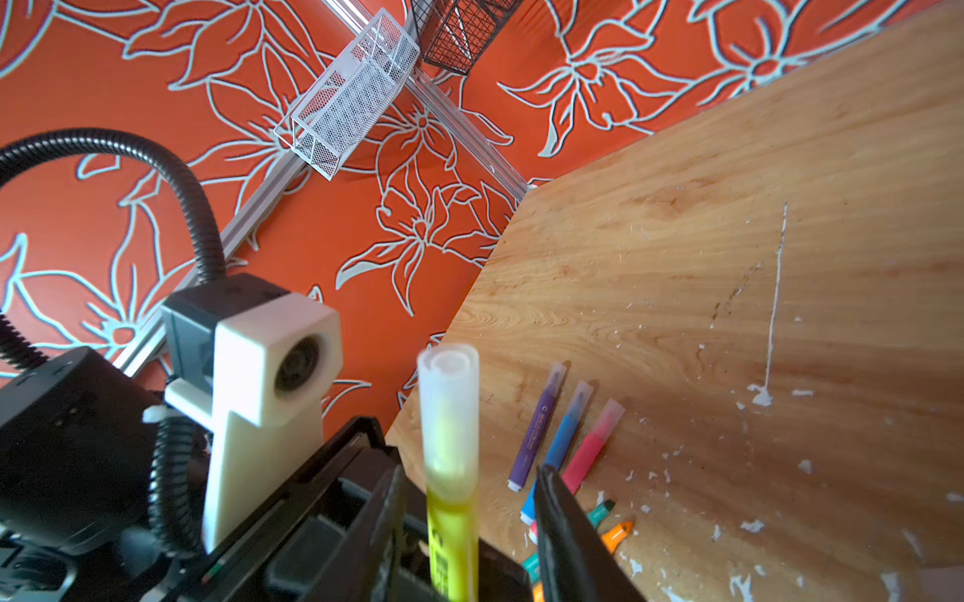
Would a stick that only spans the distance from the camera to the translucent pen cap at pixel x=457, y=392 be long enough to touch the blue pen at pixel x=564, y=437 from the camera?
no

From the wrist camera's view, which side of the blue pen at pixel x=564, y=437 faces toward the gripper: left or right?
left

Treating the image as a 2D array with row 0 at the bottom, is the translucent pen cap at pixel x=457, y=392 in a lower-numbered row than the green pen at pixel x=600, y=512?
no

